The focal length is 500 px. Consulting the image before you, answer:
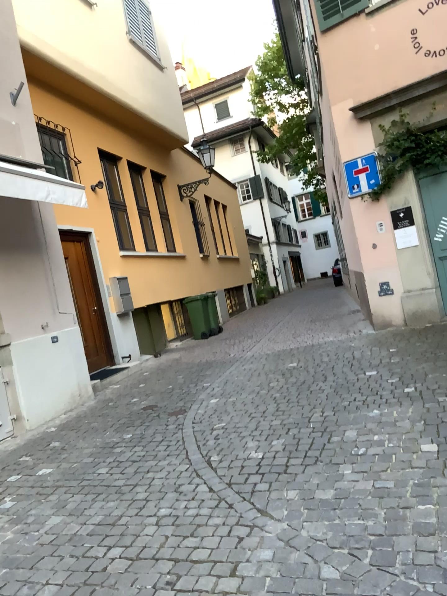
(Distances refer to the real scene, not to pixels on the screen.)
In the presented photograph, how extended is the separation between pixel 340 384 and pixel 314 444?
1469 mm

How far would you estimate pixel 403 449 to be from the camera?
318 cm

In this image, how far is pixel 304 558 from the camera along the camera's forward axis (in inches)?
89.2

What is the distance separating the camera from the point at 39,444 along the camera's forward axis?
473 cm

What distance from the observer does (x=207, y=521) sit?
277 centimetres

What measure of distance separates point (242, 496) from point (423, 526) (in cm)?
107

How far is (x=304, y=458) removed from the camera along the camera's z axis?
336 centimetres

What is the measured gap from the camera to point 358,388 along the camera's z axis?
4.65 m

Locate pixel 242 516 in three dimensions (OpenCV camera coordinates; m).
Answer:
(0.11, 1.25, 2.76)

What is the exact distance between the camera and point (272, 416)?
4.38 metres

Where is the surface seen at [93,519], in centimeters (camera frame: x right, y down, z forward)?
(-79, 139, 302)

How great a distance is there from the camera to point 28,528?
119 inches

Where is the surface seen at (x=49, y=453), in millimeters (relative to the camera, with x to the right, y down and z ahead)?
(-1541, 1443, 4406)

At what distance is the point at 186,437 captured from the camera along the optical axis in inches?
169

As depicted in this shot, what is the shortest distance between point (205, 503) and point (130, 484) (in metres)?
0.71
